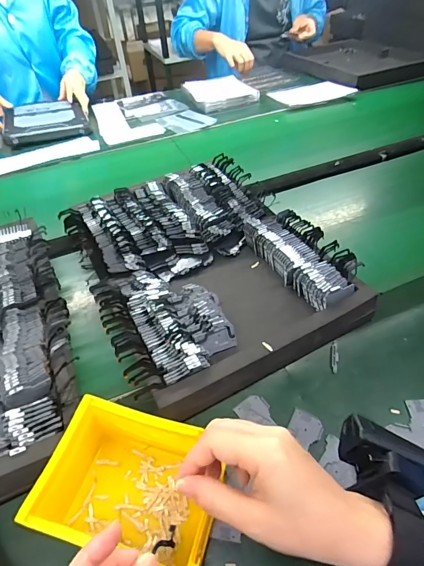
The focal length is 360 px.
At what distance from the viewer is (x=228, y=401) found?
39.5 centimetres

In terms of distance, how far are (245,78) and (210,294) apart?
36.22 inches

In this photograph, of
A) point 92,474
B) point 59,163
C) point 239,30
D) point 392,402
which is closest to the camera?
point 92,474

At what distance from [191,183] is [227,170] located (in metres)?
0.071

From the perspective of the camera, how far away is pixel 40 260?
51.3 centimetres

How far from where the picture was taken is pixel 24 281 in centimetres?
48.3

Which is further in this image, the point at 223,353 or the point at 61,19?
the point at 61,19

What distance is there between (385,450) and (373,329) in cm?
20.9

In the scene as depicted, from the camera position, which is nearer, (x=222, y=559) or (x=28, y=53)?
(x=222, y=559)

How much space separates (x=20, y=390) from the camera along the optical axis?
1.188ft

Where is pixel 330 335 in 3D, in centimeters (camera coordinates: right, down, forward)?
(13.7, 6.1, 41.6)

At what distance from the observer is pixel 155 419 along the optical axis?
0.311 metres

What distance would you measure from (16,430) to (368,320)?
399mm

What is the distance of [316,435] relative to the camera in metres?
0.363

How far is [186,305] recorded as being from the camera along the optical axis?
0.440 metres

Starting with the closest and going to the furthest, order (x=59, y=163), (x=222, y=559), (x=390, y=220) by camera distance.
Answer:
1. (x=222, y=559)
2. (x=390, y=220)
3. (x=59, y=163)

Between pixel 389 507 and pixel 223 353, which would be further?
pixel 223 353

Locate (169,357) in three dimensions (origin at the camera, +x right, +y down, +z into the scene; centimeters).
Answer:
(-4.5, 7.9, 37.9)

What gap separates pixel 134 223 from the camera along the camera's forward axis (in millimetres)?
552

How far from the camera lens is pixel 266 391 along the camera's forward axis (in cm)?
39.8

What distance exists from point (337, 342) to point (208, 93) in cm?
79.0

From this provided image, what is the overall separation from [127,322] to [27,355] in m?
0.113

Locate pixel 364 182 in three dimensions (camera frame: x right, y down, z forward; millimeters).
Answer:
(274, -180, 645)
